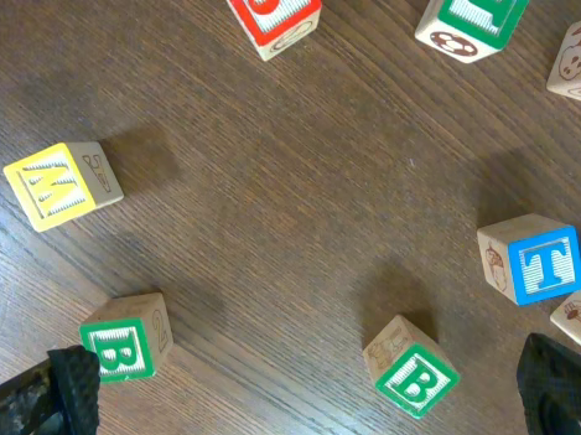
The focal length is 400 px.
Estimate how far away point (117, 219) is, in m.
0.203
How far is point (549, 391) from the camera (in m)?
0.077
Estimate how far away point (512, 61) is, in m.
0.188
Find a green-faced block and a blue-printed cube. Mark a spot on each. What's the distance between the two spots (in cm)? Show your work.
Green-faced block: pixel (415, 377), depth ≈ 18.7 cm
Blue-printed cube: pixel (528, 246), depth ≈ 17.4 cm
Gap in the image plane ≈ 7.7 cm
Depth gap = 18.7 - 17.4 = 1.3 cm
Distance = √(gap in the image plane² + depth gap²) = √(7.7² + 1.3²) = 7.8 cm
